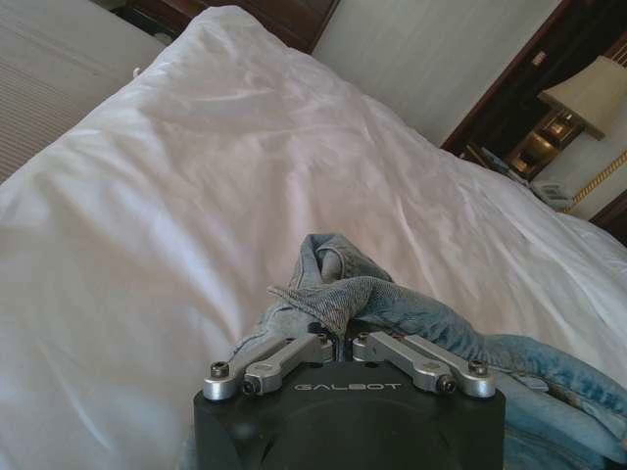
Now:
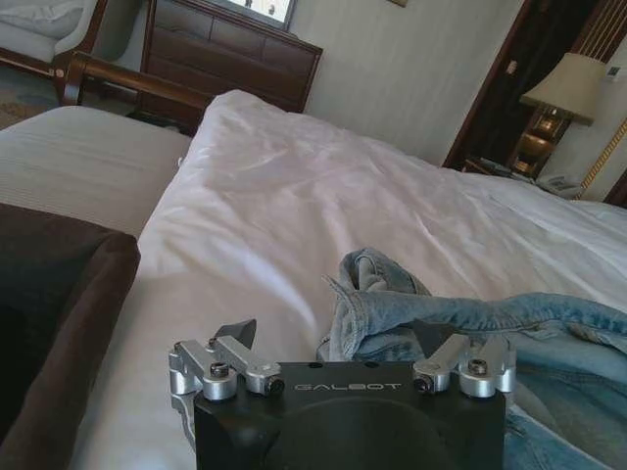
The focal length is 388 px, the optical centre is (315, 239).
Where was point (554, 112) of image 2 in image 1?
[568, 116]
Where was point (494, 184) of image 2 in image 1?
[489, 179]
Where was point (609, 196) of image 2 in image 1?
[597, 216]
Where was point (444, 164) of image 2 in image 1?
[443, 146]
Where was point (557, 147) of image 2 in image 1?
[561, 154]
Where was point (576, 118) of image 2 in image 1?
[588, 129]
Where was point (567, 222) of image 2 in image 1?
[553, 238]
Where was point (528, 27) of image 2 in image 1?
[568, 19]
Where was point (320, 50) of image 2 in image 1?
out of view
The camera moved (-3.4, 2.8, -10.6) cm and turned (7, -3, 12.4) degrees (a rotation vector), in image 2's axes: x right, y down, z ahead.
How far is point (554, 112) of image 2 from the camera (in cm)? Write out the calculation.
Same point in image 1: (568, 116)
Lens distortion: small
Corrected for the turn = (568, 116) rotated by (-7, 3, -12.4) degrees = (560, 110)
Parallax in x = 560 - 554 = 6 px, too small to triangulate
Depth ≈ 236.0 cm
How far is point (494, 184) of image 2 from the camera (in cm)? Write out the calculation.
Same point in image 1: (489, 179)
Lens distortion: small
Corrected for the turn = (489, 179) rotated by (-7, 3, -12.4) degrees = (498, 187)
Parallax in x = 498 - 494 = 4 px, too small to triangulate
Depth ≈ 152.9 cm
